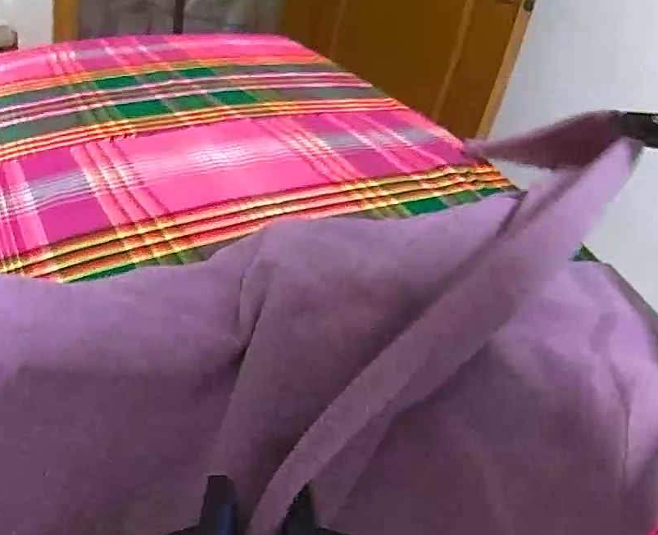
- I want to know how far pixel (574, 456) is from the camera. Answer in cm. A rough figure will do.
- It's roughly 18 cm from the lens.
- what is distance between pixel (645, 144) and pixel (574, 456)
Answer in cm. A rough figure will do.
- Best guess: 22 cm.
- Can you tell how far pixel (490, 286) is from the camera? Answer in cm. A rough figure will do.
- Roughly 18 cm.
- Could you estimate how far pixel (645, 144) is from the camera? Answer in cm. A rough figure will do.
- Maybe 28 cm.
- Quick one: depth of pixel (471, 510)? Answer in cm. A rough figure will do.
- The camera is 15 cm from pixel (471, 510).
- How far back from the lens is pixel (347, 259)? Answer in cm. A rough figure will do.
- 18 cm.
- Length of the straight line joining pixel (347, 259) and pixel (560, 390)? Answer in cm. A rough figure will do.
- Approximately 11 cm.
